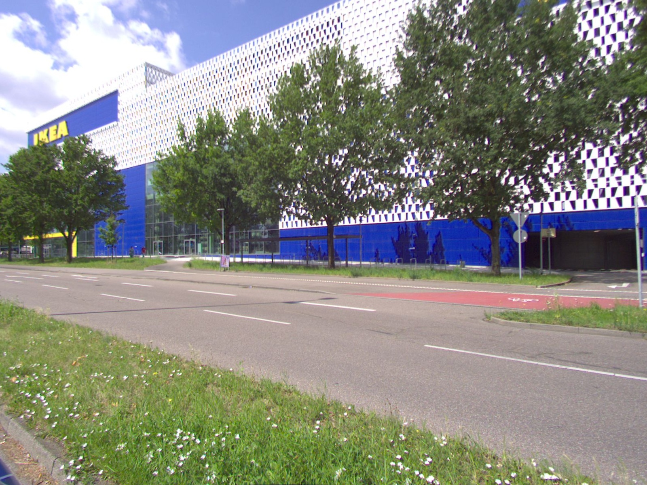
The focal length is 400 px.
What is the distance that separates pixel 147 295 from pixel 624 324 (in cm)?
1375

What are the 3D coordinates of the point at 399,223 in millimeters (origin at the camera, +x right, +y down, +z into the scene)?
(7537, -1883, 41056)

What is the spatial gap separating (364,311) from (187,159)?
31493 mm

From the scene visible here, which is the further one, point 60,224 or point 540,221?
point 60,224

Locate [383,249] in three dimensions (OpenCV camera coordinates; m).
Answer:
(6.12, 0.67, 41.85)

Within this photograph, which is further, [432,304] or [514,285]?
[514,285]

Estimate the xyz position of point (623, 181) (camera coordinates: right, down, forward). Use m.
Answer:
(22.07, -4.41, 31.65)

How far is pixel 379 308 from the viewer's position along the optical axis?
11988mm

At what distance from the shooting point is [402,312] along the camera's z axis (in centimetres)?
1106

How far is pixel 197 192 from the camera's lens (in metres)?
33.5

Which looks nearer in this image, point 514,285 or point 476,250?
point 514,285

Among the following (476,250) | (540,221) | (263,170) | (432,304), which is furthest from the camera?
(476,250)

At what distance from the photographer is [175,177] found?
3088 centimetres

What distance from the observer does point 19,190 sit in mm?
42679

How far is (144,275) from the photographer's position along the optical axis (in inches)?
1121

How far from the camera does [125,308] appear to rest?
34.2ft

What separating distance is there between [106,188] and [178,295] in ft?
148

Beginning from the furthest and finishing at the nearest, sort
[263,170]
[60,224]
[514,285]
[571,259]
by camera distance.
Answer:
[60,224] → [571,259] → [263,170] → [514,285]

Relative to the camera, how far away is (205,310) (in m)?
10.5

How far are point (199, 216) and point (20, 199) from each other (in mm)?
24716

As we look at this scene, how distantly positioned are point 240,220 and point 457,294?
2316 cm

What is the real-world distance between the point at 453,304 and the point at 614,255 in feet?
112

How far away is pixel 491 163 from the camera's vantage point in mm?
21092
